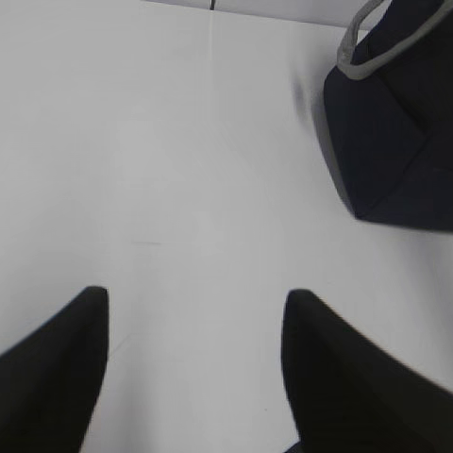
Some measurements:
Q1. Must the jaws be moved left so they line up with the bag at (418, 132)? Return a boolean.
A1. false

Q2. What's the remaining forward stroke to the bag at (418, 132)? A rough figure will do.
A2. 12 inches

